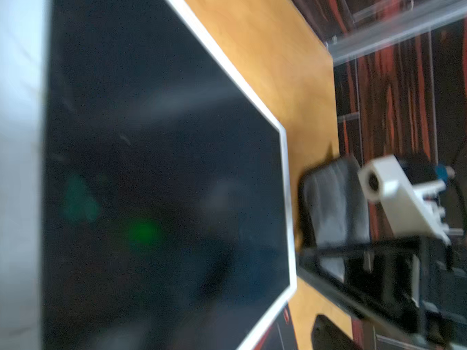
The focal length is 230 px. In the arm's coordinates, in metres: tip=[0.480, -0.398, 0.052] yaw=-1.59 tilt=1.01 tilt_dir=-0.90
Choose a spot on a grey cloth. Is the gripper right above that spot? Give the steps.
Grey cloth: at (332, 199)
Where the gripper would land: (174, 315)
Offset right in the image ≈ 0.292 m
Offset up in the image ≈ 0.069 m
Image right, in the arm's axes = (cos(yaw), sin(yaw)) = (cos(-1.59), sin(-1.59)) = (-0.019, -1.000)
Image up, in the arm's axes = (-sin(yaw), cos(yaw)) = (1.000, -0.019)
Move = offset right × image right + offset up × image up = 0.292 × (-0.019, -1.000) + 0.069 × (1.000, -0.019) = (0.063, -0.293) m
New position = tip + move = (0.480, -0.398) + (0.063, -0.293) = (0.543, -0.691) m
Length of the move = √(0.063² + (-0.293)²) = 0.300 m
Lined up (within 0.02 m)? 0.300 ≥ 0.02, so no
